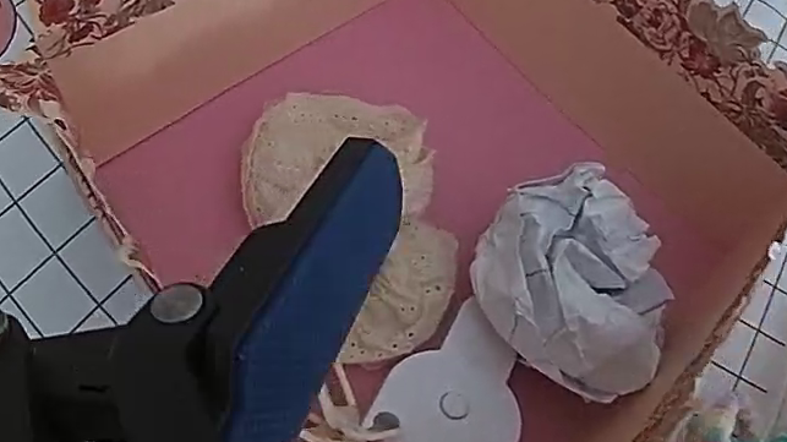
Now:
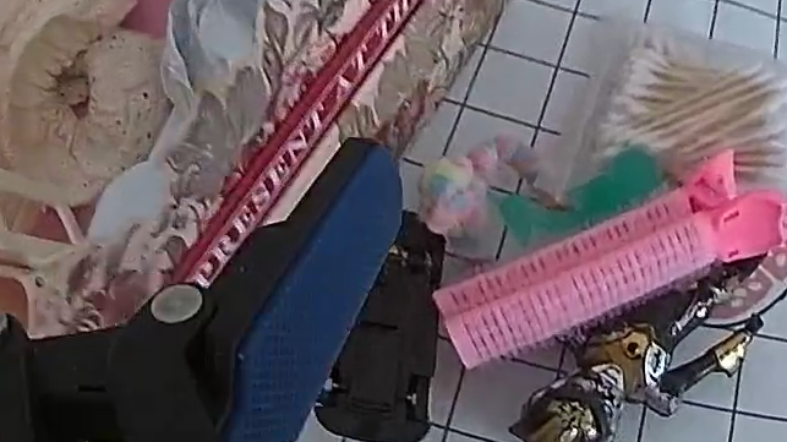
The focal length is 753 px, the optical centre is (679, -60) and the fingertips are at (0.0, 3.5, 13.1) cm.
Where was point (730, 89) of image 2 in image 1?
out of view
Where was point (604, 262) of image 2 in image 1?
out of view
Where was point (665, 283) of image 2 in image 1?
out of view
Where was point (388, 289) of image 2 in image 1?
out of view
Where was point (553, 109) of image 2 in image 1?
[754, 366]
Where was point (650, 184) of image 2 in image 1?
out of view
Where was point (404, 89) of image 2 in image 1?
[702, 366]
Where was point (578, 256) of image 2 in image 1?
out of view
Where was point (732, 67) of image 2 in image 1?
out of view
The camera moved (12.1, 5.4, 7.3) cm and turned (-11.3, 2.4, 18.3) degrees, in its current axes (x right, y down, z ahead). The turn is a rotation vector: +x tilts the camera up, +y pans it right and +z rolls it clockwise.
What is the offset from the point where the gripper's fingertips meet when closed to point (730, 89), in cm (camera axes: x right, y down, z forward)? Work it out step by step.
In image 1: out of view, so can't triangulate
Estimated depth ≈ 27.0 cm
Right of the camera = (x - centre x) * depth / focal length = (730 - 679) * 27.0 / 753 = 1.8 cm
Down from the camera = (y - centre y) * depth / focal length = (89 - (-60)) * 27.0 / 753 = 5.3 cm
Offset = (right, down, depth) - fingertips = (1.8, 5.3, 27.0) - (0.0, 3.5, 13.1) = (1.8, 1.8, 13.9) cm
If I closed now, would that point be between the fingertips? no
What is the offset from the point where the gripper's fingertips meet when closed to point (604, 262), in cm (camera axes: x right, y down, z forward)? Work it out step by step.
In image 1: out of view, so can't triangulate
Estimated depth ≈ 19.8 cm
Right of the camera ≈ -2.1 cm
Down from the camera ≈ 9.1 cm
Offset = (right, down, depth) - fingertips = (-2.1, 9.1, 19.8) - (0.0, 3.5, 13.1) = (-2.1, 5.6, 6.7) cm
If I closed now, would that point be between the fingertips? no
